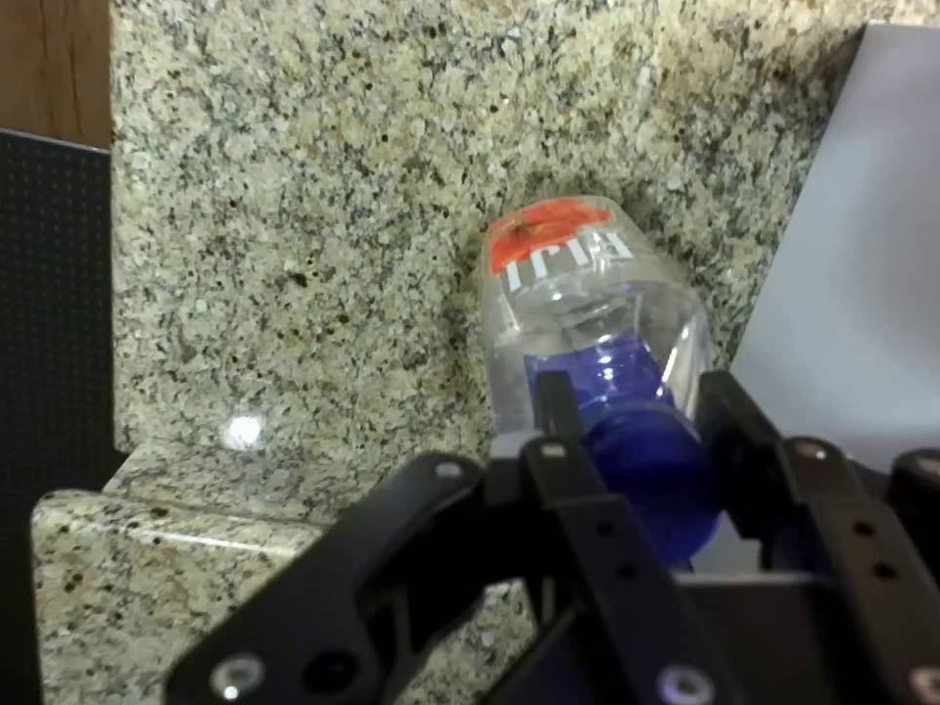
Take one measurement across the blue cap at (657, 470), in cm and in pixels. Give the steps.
True size: about 3.4 cm
Opposite edges: (617, 407), (704, 544)
Size in the image = sqrt((704 - 617)^2 + (544 - 407)^2) = 162 px
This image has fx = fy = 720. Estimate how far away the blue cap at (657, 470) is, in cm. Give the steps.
Depth = focal length * true size / size in the image = 720 * 3.4 / 162 = 15.1 cm
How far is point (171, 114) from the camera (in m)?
0.464
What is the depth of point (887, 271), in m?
0.374
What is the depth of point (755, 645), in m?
0.086
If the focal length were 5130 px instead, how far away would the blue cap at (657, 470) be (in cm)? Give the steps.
Depth = focal length * true size / size in the image = 5130 * 3.4 / 162 = 107.7 cm
